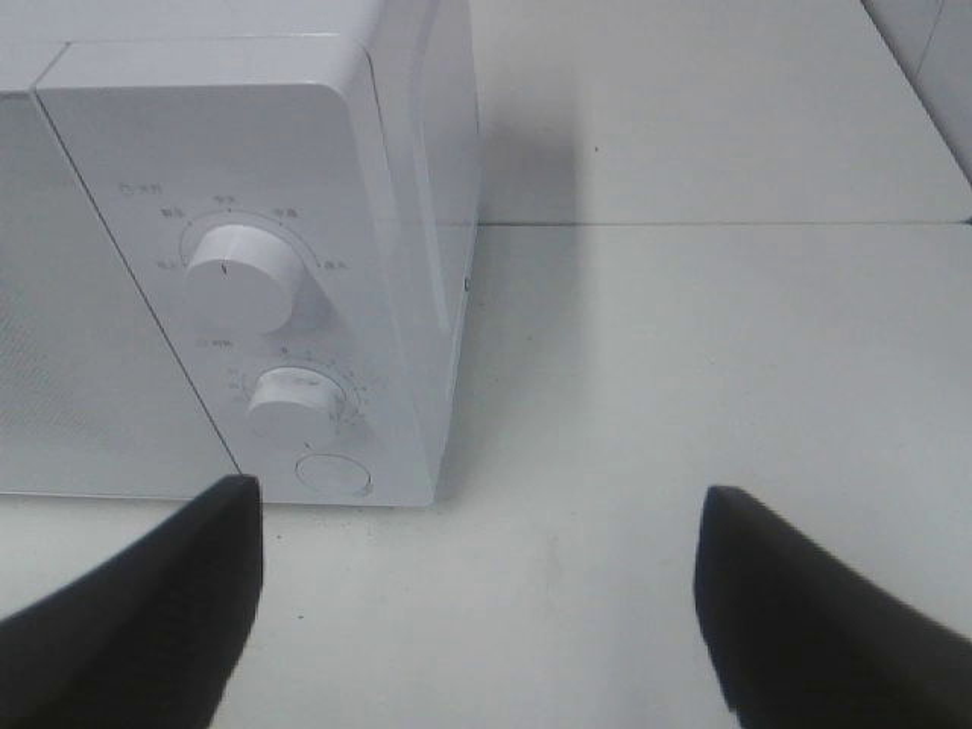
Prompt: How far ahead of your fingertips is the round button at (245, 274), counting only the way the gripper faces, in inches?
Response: Something like 5 inches.

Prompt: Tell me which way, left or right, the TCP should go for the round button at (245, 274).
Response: Left, judging by the image.

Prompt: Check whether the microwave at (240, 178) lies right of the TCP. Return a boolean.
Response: false

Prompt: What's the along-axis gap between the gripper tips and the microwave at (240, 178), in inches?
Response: Estimated 5 inches.

